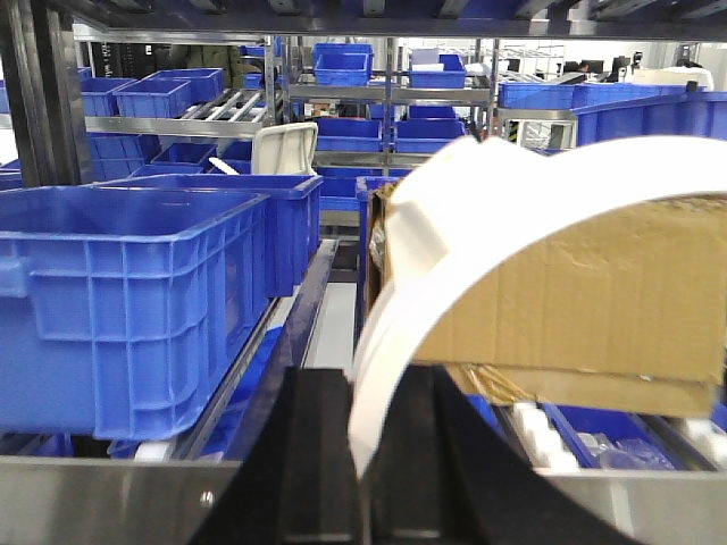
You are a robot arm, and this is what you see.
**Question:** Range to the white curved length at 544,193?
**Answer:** 101 millimeters

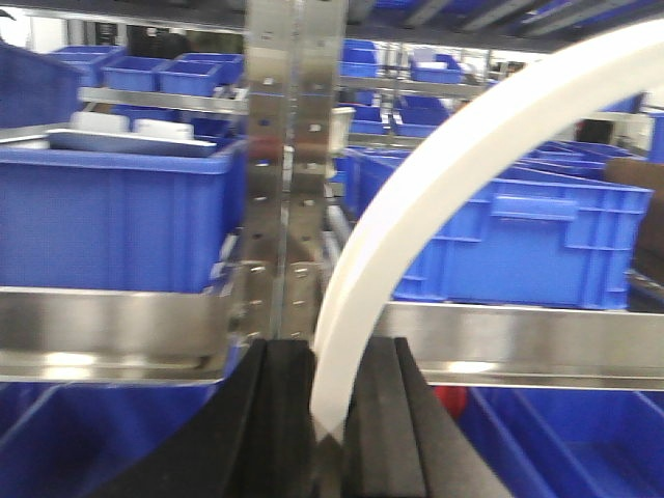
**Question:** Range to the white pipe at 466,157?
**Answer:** 81 millimeters

